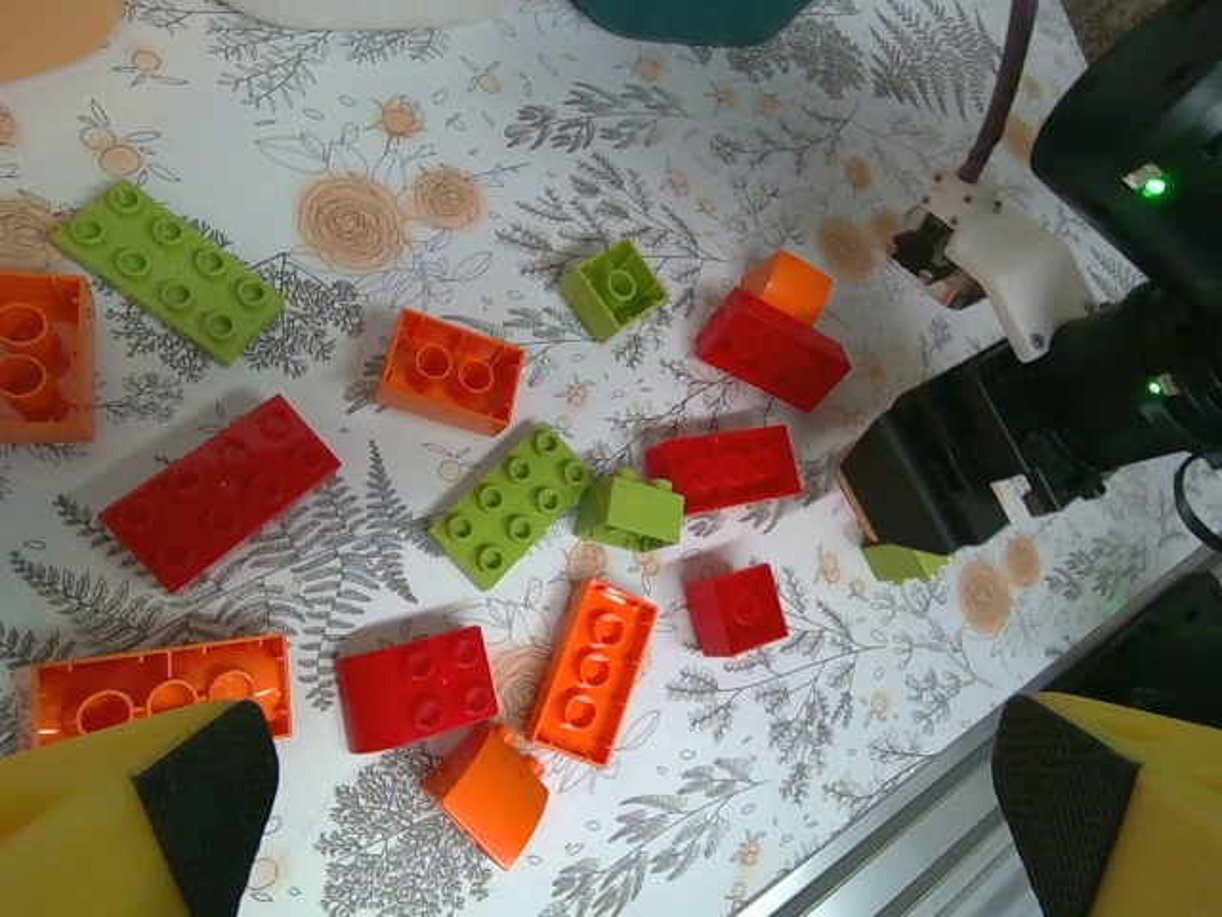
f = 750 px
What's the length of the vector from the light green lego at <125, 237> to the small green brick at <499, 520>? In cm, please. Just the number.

15.6

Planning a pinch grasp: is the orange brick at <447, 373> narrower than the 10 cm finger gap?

yes

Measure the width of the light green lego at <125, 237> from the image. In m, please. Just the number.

0.032

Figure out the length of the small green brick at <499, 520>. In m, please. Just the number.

0.063

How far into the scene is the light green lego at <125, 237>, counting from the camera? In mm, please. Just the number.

242

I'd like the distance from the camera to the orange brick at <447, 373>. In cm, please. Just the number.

26.9

